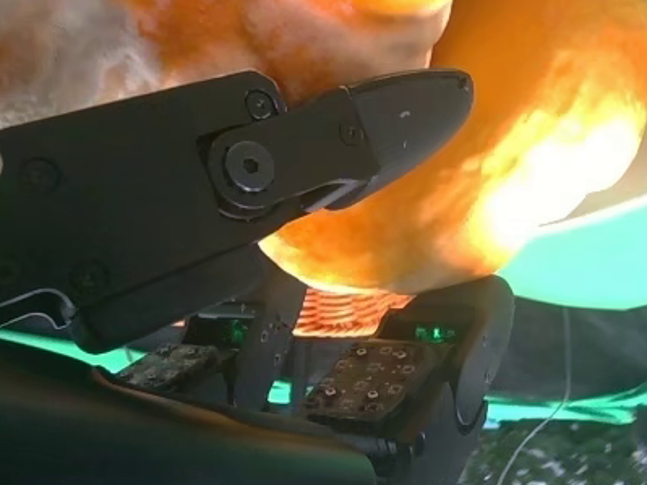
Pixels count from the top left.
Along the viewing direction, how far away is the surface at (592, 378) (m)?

0.969 meters

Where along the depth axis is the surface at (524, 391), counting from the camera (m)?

0.935 meters

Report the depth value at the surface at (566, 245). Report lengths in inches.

18.9 inches

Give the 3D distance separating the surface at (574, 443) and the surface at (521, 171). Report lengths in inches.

167.9 inches

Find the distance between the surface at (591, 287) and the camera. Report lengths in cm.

60.6 centimeters

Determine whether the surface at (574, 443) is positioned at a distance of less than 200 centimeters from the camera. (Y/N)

N

